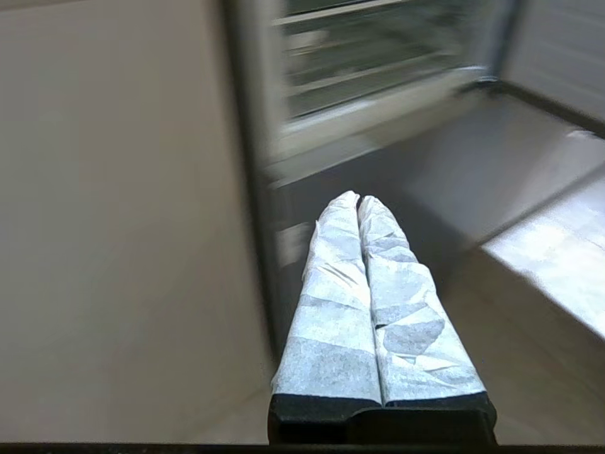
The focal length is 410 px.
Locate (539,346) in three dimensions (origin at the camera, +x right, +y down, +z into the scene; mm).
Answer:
(766, 386, 1277)

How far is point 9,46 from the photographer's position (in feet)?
1.736

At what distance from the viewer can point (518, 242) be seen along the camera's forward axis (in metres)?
1.555

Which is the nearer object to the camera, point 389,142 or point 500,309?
point 389,142

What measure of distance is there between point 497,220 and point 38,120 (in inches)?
53.61

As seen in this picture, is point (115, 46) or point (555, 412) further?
point (555, 412)

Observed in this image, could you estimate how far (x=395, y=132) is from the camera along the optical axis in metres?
0.785

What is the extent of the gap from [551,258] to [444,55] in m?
1.133

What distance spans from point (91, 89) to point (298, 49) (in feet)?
0.986

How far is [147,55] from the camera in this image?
0.577 m

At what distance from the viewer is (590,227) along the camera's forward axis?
5.251 ft

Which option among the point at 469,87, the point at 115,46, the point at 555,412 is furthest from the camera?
the point at 555,412

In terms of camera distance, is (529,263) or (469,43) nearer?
(469,43)

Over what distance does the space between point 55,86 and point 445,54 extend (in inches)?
24.02

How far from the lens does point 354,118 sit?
73.7 cm

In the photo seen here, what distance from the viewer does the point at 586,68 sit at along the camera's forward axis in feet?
2.283

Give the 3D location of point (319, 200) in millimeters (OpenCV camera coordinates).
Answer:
(31, -48, 747)

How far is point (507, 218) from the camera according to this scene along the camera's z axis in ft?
4.832

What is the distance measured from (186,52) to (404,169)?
1.545ft

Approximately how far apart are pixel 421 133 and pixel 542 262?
1.003 metres

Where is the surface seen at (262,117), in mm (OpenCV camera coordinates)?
(-65, -180, 683)

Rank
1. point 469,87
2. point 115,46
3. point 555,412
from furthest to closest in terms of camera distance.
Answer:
point 555,412
point 469,87
point 115,46

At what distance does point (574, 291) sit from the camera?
4.613 feet
